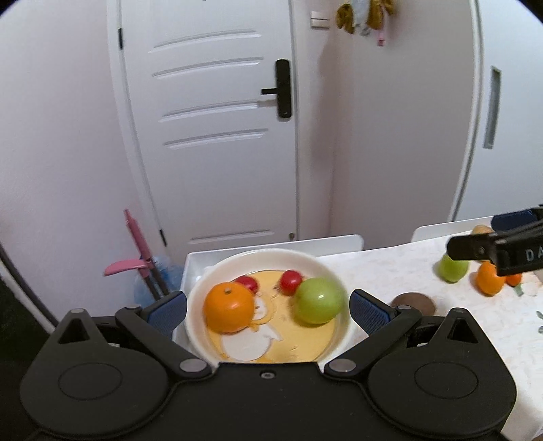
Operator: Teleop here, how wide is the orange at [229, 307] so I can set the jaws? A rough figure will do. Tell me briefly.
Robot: Width-wise, the orange at [229, 307] comes in at 60 millimeters.
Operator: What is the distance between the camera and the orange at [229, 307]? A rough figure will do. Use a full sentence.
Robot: The camera is separated from the orange at [229, 307] by 263 millimeters.
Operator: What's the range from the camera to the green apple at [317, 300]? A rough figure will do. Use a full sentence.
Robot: The range from the camera to the green apple at [317, 300] is 263 millimeters.
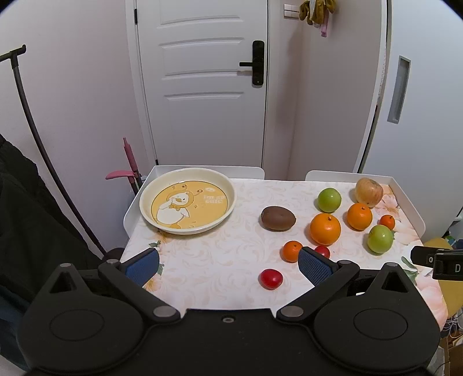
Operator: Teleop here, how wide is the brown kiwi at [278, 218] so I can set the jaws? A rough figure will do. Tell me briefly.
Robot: Width-wise, the brown kiwi at [278, 218] comes in at 47 millimeters.
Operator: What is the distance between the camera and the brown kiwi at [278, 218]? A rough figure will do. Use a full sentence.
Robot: The camera is separated from the brown kiwi at [278, 218] by 384 millimeters.
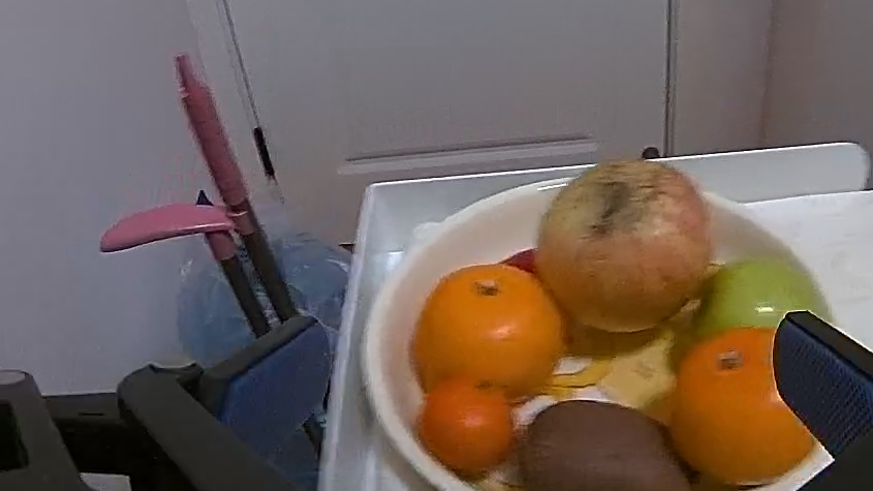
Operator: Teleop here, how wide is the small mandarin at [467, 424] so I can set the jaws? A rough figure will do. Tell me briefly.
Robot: Width-wise, the small mandarin at [467, 424] comes in at 35 millimeters.
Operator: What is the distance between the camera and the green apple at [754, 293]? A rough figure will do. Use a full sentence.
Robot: The camera is separated from the green apple at [754, 293] by 288 millimeters.
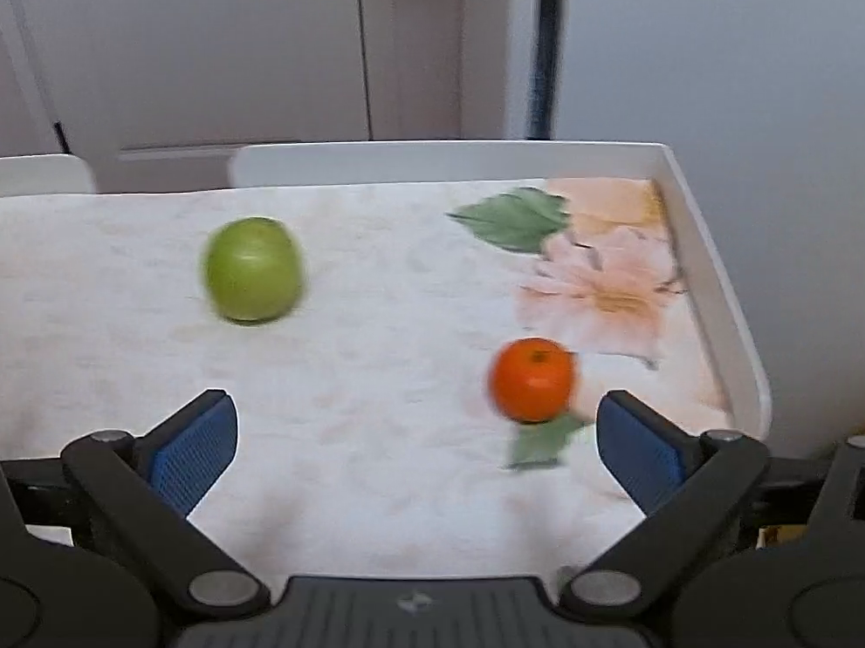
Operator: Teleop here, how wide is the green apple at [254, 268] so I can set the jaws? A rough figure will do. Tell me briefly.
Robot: Width-wise, the green apple at [254, 268] comes in at 52 millimeters.
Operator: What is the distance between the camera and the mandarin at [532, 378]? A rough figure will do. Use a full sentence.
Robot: The camera is separated from the mandarin at [532, 378] by 271 millimeters.
